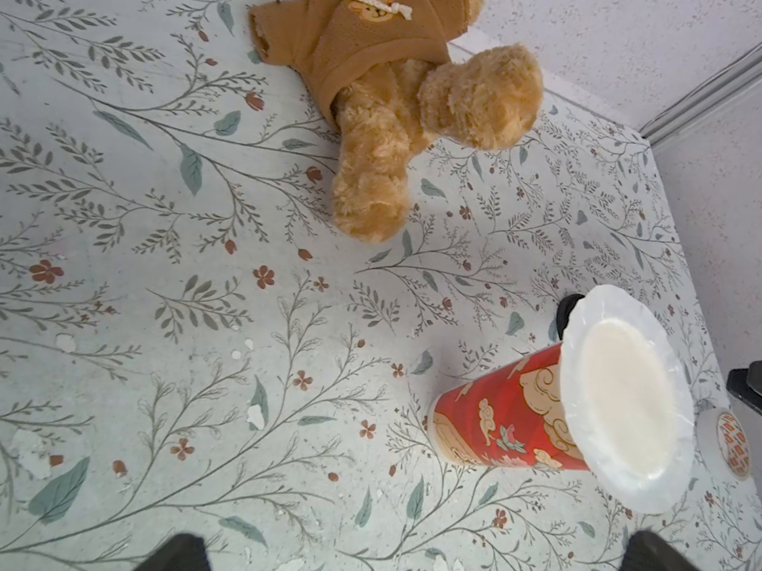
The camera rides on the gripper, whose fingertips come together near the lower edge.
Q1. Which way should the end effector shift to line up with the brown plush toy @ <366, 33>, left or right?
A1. left

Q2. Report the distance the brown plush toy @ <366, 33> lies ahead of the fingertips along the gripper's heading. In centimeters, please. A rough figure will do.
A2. 35

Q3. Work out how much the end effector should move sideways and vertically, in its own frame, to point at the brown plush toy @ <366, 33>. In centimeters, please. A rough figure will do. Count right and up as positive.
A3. [-5, 11]

